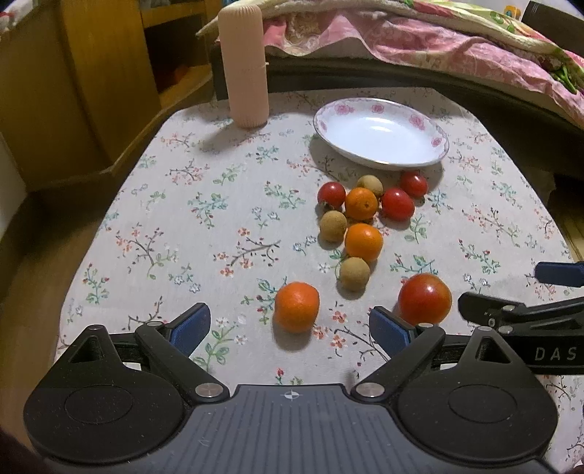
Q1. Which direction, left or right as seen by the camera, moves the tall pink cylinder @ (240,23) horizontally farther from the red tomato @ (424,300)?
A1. Left.

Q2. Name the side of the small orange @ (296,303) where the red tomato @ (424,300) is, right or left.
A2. Right.

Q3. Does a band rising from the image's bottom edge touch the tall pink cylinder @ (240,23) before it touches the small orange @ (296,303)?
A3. No.

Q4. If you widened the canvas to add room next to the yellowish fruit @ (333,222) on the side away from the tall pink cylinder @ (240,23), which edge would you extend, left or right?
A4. Right.

